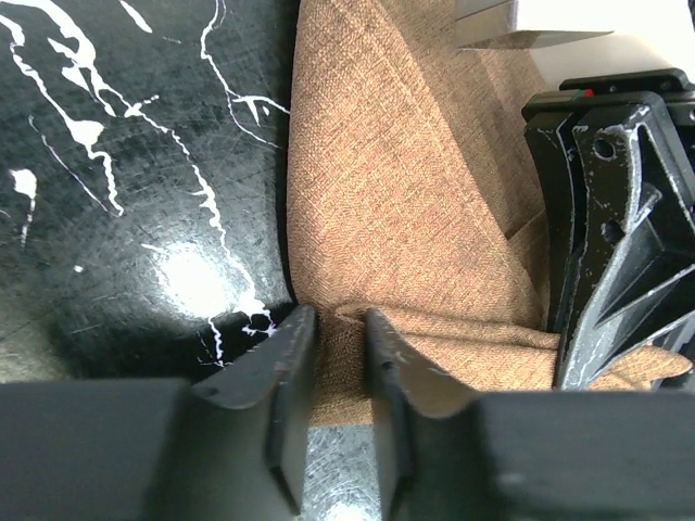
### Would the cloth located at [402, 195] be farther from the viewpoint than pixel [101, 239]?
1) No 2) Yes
2) Yes

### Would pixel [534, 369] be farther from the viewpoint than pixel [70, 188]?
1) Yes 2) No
1) Yes

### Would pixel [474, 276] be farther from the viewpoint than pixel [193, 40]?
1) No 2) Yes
2) Yes

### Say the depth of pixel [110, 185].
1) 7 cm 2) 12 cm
2) 12 cm

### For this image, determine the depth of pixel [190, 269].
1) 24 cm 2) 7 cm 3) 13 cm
3) 13 cm

